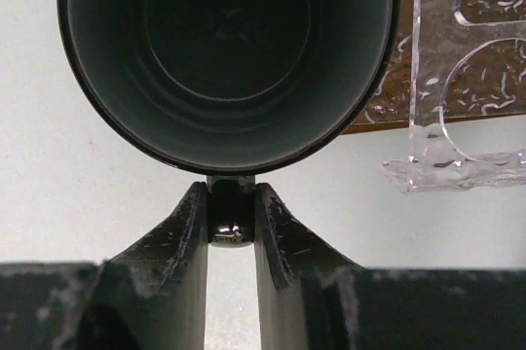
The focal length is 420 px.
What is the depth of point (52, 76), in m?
0.223
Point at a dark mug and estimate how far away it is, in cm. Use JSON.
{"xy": [228, 4], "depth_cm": 14.1}
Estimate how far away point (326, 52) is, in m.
0.134
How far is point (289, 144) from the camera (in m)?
0.126
